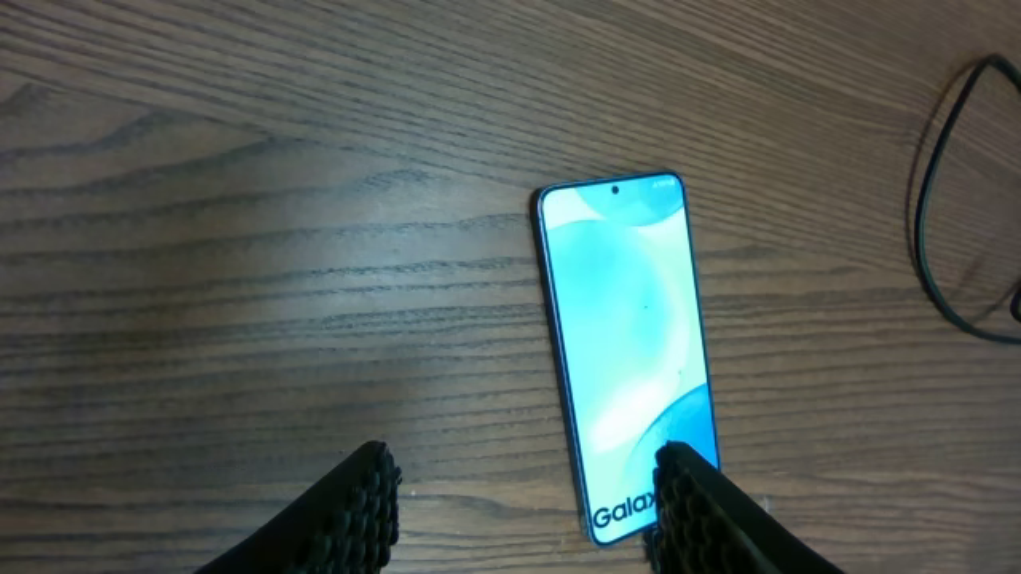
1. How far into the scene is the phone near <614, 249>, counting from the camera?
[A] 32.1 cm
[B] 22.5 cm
[B] 22.5 cm
